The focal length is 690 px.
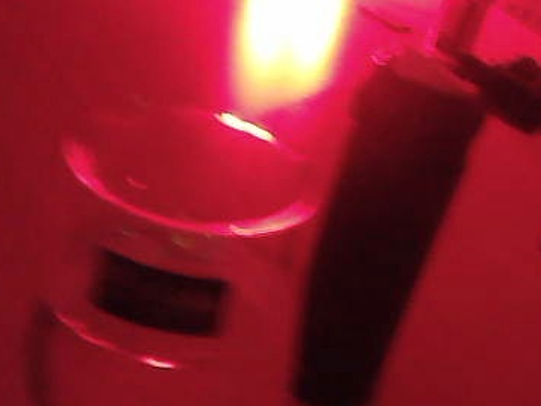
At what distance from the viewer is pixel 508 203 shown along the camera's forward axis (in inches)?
26.87

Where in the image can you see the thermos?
(381, 247)

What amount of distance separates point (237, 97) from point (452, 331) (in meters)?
0.382

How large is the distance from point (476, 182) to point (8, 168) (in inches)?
17.32

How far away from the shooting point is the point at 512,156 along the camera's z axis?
785 mm

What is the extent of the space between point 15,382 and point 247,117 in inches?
15.87

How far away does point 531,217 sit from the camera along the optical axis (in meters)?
0.669

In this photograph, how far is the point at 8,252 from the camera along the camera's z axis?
48.7cm

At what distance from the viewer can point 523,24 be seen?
1365 millimetres

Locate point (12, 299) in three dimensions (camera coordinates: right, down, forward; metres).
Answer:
(-0.159, 0.061, 0.449)

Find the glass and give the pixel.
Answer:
[159,340]

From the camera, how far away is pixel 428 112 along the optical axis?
309 mm

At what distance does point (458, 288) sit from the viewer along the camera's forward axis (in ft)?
1.775

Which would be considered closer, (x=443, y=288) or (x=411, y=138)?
(x=411, y=138)

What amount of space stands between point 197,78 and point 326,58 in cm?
21.4

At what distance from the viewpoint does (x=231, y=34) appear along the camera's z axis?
925 millimetres

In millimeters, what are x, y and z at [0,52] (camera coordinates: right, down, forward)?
(-265, -148, 744)

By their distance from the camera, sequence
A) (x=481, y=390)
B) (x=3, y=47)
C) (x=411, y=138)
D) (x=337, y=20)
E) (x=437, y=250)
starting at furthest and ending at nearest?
(x=337, y=20) → (x=3, y=47) → (x=437, y=250) → (x=481, y=390) → (x=411, y=138)

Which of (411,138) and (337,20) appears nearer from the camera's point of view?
(411,138)
